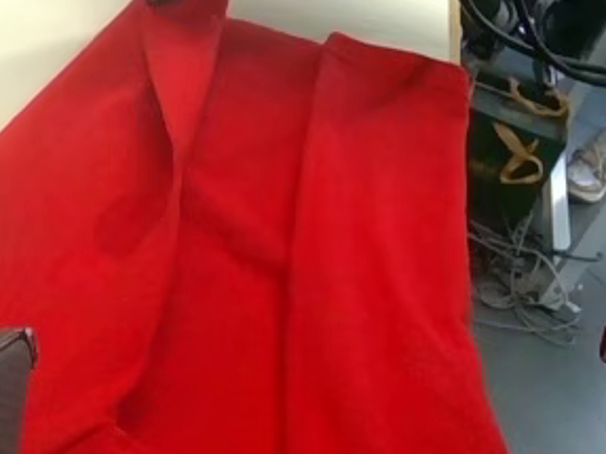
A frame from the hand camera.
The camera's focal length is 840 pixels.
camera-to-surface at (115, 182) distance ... 0.267 m.
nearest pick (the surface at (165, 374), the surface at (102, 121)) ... The surface at (165, 374).
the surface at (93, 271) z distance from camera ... 0.235 m.
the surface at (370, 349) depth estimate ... 0.242 m.
